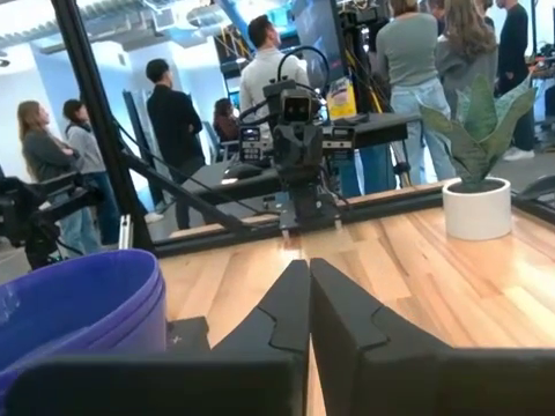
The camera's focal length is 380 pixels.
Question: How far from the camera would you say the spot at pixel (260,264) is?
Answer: 66 centimeters.

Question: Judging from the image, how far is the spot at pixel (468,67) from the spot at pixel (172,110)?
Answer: 234 centimeters.

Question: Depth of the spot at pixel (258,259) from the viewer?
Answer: 68 centimeters.

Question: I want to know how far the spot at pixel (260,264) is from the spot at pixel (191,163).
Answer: 278 centimeters.

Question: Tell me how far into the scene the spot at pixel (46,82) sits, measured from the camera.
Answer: 435 centimeters.

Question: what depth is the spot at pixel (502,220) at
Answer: 56 centimeters.

